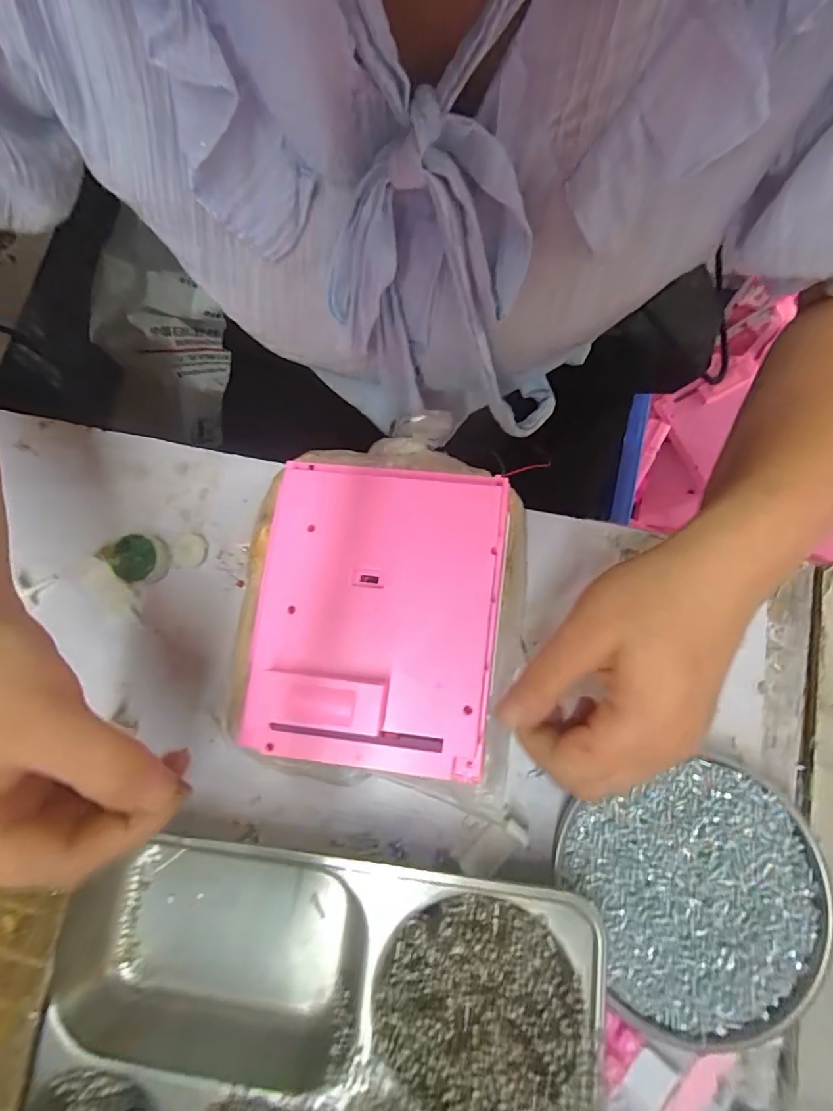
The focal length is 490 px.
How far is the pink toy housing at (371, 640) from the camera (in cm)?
25.8
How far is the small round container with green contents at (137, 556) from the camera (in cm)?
32.3
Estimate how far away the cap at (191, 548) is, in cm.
33.1
